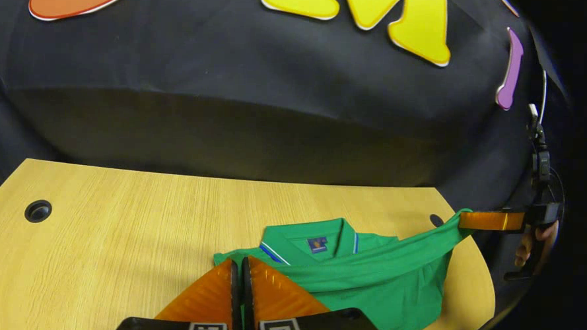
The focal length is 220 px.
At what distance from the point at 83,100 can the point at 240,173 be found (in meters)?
0.301

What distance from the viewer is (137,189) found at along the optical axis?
27.5cm

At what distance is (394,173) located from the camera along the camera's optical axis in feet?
1.603

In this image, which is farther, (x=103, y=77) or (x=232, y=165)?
(x=232, y=165)

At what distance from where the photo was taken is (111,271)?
15.5 cm

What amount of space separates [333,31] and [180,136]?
0.899ft

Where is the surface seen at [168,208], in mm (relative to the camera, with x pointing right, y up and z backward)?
(-187, -77, -273)

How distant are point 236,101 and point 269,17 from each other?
5.29 inches

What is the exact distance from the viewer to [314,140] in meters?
0.343

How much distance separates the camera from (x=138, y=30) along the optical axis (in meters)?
0.149

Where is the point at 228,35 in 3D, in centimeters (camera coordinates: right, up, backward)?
(-6.5, 17.3, -19.5)

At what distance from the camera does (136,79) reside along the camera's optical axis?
192mm

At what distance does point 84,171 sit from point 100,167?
0.125ft

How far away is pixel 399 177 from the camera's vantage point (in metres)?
0.504

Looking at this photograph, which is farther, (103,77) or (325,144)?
(325,144)

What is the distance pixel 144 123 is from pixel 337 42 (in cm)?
29.8

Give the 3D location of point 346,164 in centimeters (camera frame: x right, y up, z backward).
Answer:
(10.4, 0.2, -40.4)

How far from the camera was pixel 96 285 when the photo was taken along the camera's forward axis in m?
0.127

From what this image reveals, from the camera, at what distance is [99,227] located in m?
0.193

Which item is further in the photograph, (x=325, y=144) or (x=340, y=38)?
(x=325, y=144)

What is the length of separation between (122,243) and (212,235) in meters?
0.132
